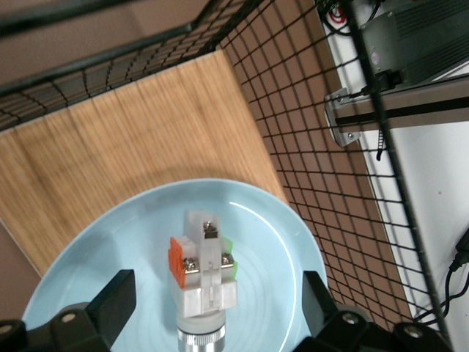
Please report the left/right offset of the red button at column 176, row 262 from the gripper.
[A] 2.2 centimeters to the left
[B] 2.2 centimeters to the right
[A] 2.2 centimeters to the left

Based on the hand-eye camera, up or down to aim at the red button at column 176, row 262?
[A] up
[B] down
[A] up

